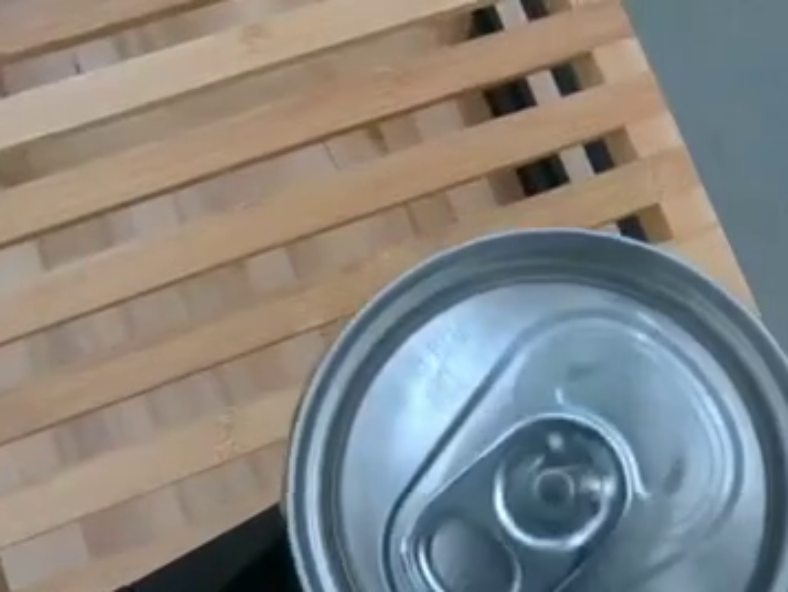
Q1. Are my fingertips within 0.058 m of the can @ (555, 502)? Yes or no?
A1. yes

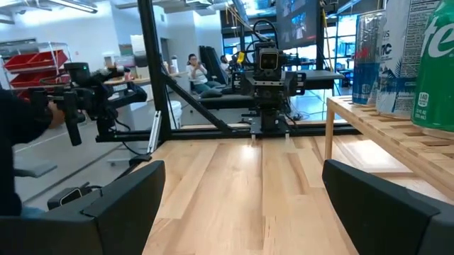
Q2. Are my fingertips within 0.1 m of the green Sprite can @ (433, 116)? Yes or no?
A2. no

